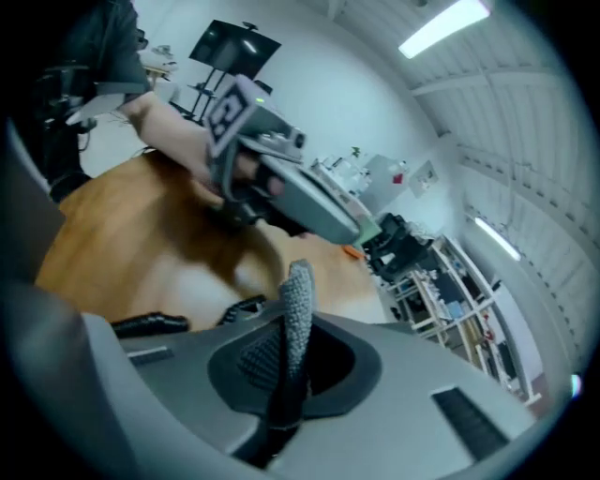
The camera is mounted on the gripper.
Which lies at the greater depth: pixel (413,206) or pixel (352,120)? pixel (413,206)
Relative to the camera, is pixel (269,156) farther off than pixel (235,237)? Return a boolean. False
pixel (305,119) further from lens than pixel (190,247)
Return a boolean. True
